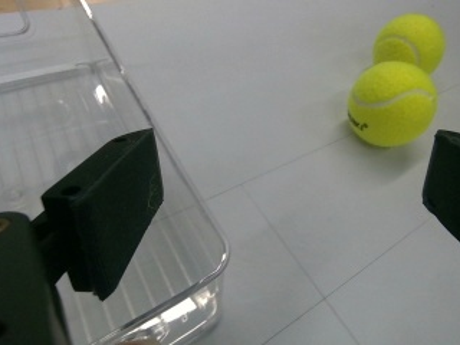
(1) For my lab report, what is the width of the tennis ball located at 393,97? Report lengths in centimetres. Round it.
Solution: 6 centimetres
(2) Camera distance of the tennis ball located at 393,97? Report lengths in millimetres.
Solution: 218 millimetres
